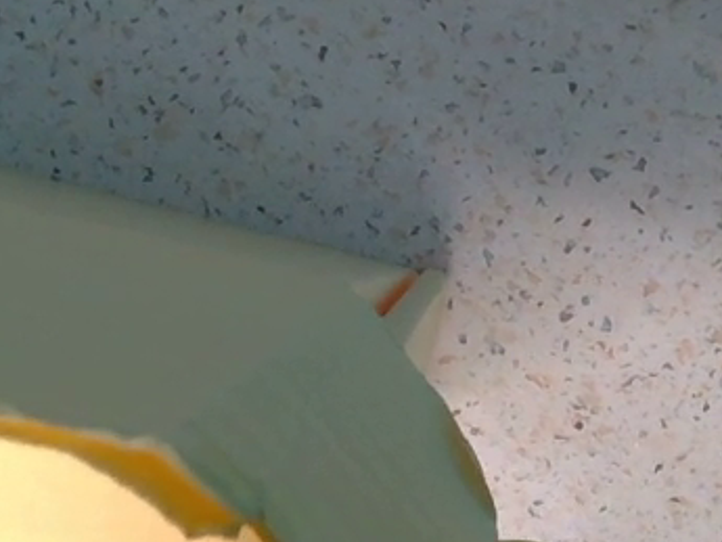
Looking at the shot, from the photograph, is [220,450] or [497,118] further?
[497,118]

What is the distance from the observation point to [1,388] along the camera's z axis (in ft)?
0.290

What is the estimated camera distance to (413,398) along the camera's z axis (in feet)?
0.330

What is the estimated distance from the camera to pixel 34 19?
209 millimetres

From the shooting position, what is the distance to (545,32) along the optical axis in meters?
0.188

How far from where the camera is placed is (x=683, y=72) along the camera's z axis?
18.4cm

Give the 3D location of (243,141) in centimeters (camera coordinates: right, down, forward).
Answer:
(-2.8, -3.2, 20.3)

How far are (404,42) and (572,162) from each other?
4.9 centimetres

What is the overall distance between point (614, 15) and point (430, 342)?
8.8 centimetres

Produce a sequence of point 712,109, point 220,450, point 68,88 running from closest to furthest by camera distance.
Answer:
point 220,450, point 712,109, point 68,88

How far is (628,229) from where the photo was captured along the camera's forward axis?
0.623ft

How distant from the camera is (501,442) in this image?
0.200 m

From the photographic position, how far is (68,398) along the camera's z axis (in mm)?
87

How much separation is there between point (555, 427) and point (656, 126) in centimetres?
7.6

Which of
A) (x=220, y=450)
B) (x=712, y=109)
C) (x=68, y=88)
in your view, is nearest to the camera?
(x=220, y=450)

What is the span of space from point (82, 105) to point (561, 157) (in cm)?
11.8

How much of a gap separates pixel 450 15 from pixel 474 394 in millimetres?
91

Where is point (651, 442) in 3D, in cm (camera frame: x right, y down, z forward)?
(7.1, 4.2, 19.4)

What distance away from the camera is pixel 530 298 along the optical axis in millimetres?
195

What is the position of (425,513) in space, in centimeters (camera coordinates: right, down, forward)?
(0.8, 2.8, 9.4)

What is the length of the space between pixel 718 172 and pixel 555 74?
4.5 cm

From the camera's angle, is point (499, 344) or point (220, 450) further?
point (499, 344)

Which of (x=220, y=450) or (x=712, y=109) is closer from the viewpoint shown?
(x=220, y=450)
